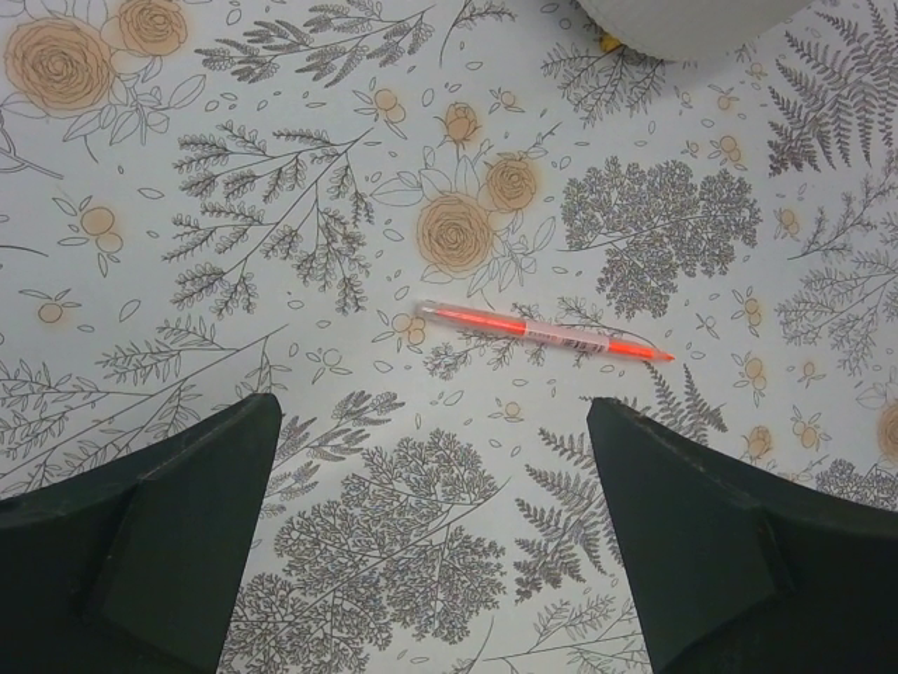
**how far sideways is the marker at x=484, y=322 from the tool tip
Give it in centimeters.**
right by 2.4 centimeters

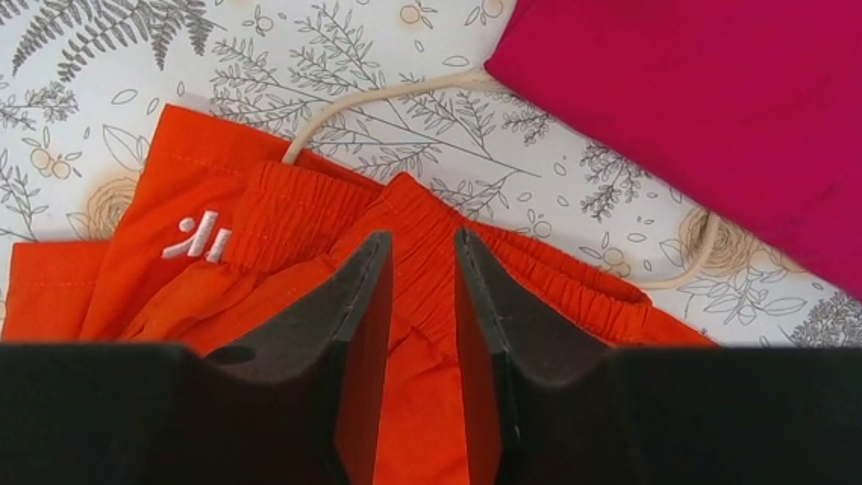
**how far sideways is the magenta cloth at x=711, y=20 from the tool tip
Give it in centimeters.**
right by 11.8 centimeters

